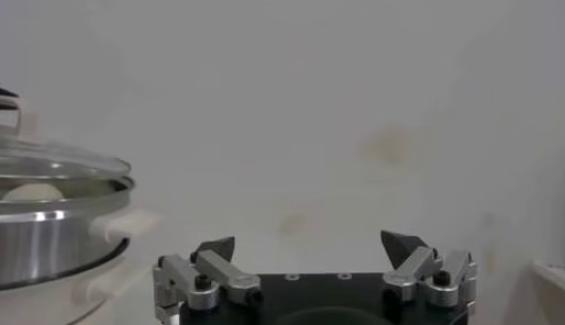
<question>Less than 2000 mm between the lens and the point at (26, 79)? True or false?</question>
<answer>True.</answer>
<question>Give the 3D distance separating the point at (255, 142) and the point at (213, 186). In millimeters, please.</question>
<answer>117 mm.</answer>
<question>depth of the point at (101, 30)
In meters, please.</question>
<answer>0.705 m.</answer>
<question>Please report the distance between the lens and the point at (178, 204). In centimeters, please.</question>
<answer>70.7 cm.</answer>
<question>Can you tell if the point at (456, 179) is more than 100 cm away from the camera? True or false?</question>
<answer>False.</answer>
